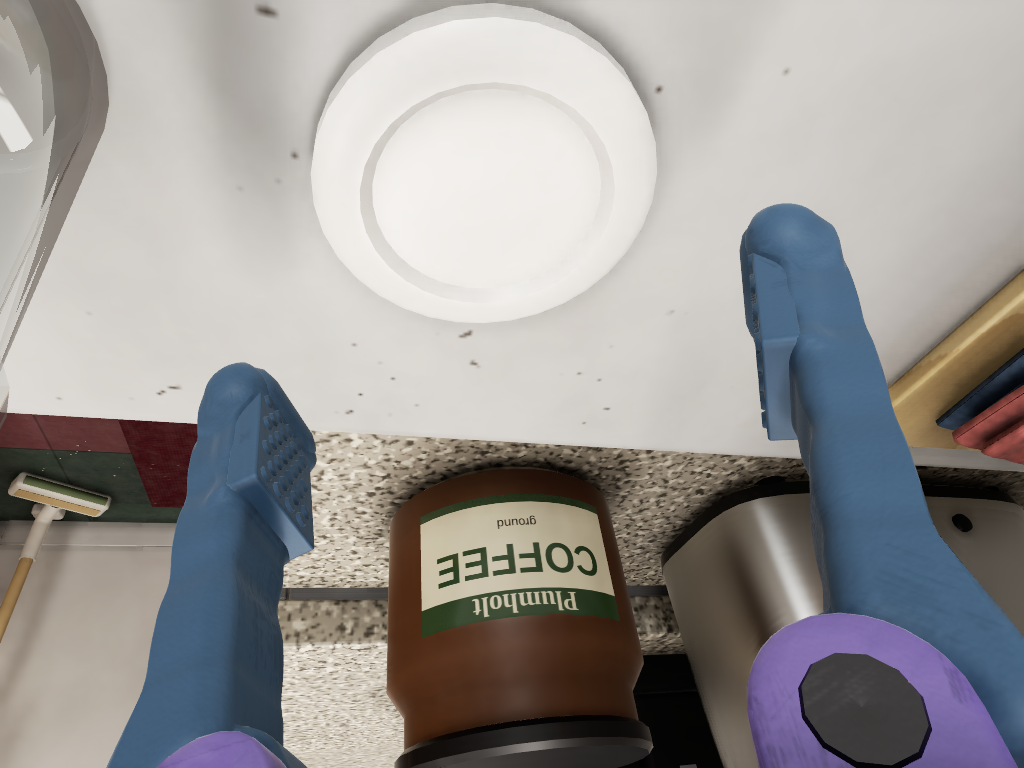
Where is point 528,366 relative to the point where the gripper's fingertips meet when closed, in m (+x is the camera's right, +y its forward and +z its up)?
(0.008, 0.095, -0.003)

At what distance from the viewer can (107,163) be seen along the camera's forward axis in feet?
0.50

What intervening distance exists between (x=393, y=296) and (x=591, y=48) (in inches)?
3.35

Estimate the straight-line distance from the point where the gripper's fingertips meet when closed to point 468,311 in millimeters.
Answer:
57

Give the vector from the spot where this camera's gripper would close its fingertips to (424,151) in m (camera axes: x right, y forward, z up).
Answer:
(-0.020, 0.015, 0.048)

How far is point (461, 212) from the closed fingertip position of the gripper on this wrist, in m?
0.05

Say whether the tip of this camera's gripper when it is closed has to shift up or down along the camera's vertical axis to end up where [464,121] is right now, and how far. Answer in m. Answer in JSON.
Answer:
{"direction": "up", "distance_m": 0.053}

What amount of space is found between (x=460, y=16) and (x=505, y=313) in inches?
3.32

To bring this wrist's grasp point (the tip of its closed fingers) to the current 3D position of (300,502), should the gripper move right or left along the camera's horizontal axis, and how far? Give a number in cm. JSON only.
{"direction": "left", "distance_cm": 4.1}

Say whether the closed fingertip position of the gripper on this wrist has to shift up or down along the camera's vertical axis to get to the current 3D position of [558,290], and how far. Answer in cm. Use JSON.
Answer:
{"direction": "up", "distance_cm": 1.9}

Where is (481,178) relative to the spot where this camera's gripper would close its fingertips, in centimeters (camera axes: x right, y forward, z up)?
(-0.7, 2.2, 4.4)

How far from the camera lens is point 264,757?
0.207 feet

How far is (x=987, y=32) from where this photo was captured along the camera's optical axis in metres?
0.15

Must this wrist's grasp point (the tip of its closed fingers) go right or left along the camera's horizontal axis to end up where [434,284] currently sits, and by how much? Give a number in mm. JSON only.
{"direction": "left", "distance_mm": 22}

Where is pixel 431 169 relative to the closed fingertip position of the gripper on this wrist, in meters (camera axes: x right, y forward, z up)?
(-0.019, 0.019, 0.045)

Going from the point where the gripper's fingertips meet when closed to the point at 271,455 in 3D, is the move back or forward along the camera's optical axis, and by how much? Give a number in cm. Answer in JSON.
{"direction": "back", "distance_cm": 1.9}

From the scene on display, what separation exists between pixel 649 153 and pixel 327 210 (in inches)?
3.29

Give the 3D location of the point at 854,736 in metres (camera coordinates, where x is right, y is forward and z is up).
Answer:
(0.027, 0.049, -0.028)

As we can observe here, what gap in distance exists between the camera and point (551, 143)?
0.15 m

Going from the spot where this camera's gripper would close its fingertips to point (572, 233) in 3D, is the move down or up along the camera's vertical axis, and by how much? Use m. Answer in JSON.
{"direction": "up", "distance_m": 0.034}
